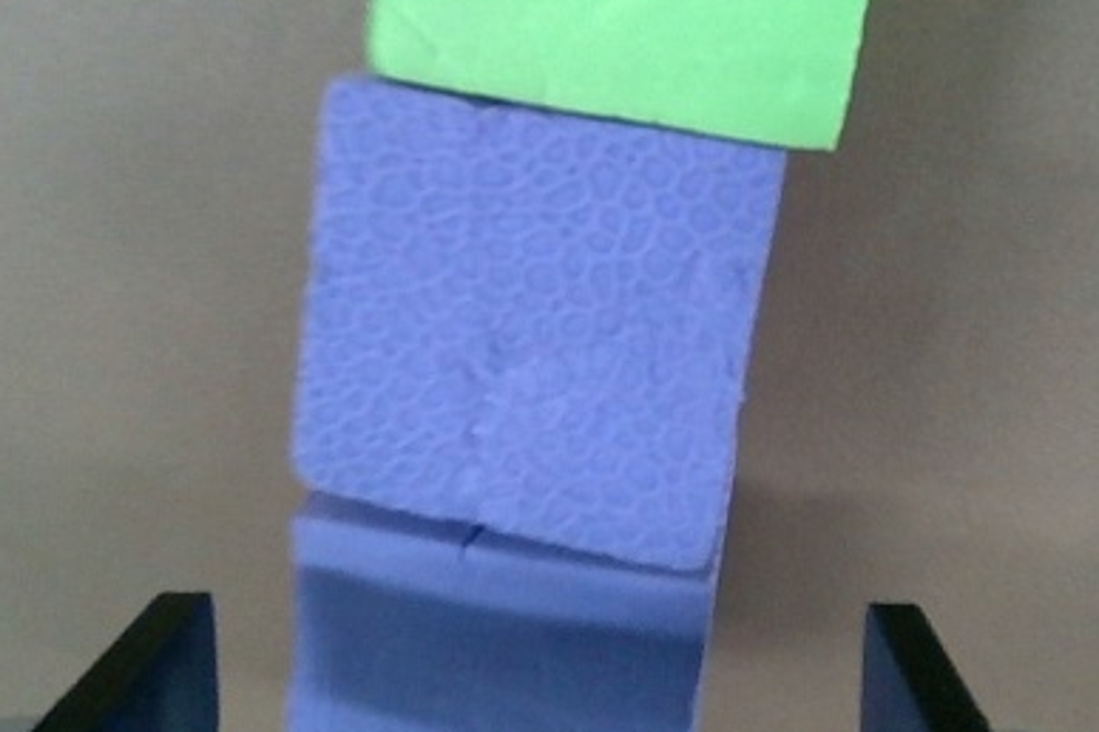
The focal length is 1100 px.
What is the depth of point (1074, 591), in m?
0.199
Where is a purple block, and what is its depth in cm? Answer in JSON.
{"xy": [535, 293], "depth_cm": 14.0}
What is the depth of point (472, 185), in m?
0.138
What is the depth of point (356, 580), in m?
0.152
